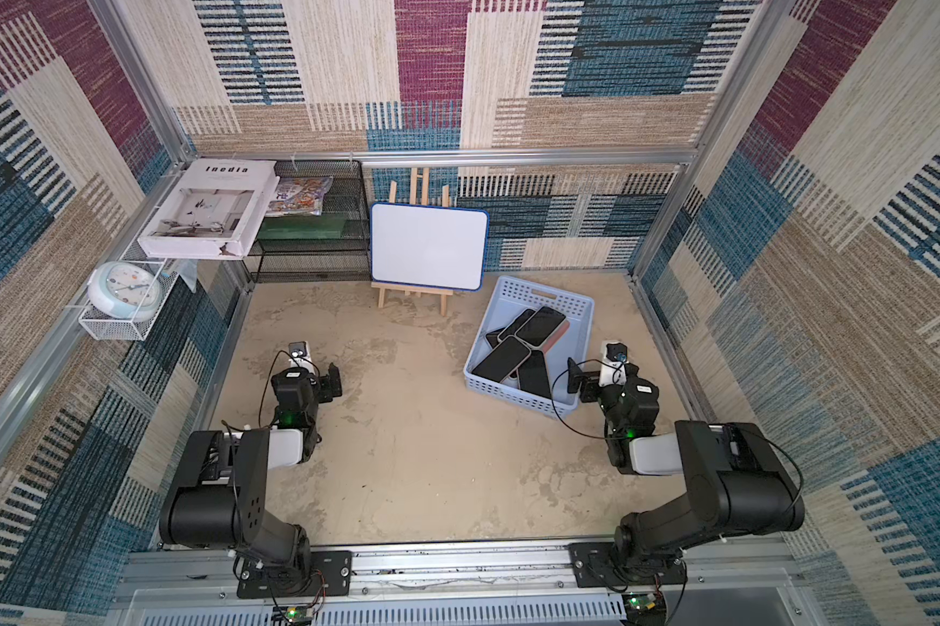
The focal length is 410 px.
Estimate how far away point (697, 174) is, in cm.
98.5
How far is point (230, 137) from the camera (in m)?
0.920
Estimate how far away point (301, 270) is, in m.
1.237
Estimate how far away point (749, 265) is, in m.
0.840
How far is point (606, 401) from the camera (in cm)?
80.6
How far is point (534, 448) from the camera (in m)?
0.898
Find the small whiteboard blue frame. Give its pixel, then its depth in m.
(442, 237), 1.392 m
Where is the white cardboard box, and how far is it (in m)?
(216, 208), 0.766 m
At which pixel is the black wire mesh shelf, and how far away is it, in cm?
(332, 246), 117.0 cm
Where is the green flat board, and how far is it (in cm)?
(325, 226), 108.6 cm
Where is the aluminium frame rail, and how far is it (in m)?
(509, 585), 0.738 m
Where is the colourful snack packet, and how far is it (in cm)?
(303, 196), 85.8 cm
